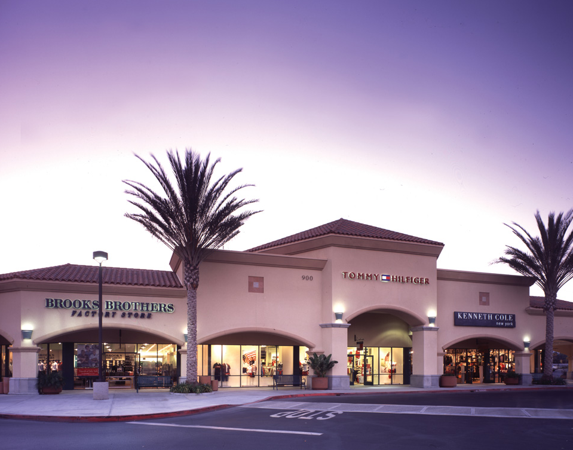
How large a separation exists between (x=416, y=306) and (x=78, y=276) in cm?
1792

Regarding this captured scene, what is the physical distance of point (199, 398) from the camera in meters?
24.7

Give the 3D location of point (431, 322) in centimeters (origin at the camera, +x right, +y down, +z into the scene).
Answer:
(815, 549, 3460)

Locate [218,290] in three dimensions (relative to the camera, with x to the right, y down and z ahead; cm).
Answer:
(-338, 323, 3050)

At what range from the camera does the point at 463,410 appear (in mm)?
21227

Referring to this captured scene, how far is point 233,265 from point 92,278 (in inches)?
267

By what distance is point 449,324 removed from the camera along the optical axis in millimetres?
36124

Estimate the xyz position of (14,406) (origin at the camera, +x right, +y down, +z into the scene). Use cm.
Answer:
(-947, 630, 2145)

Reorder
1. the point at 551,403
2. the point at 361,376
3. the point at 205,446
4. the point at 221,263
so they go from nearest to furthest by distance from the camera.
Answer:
1. the point at 205,446
2. the point at 551,403
3. the point at 221,263
4. the point at 361,376

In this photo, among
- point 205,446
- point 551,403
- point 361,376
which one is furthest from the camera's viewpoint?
point 361,376

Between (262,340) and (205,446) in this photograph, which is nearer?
(205,446)

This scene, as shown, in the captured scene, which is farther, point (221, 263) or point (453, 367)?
point (453, 367)

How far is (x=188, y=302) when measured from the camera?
92.1 feet

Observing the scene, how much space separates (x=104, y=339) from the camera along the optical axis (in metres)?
32.0

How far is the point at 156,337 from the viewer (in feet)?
105

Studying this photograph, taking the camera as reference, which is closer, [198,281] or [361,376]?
[198,281]

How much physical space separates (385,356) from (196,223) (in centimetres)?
1611

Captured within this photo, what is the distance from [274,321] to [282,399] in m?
6.41

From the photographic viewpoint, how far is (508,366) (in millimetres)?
41930

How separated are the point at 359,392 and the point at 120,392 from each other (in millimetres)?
11268

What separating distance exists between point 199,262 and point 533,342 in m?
23.3

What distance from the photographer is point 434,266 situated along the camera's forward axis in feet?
115

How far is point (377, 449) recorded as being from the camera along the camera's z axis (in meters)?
13.1
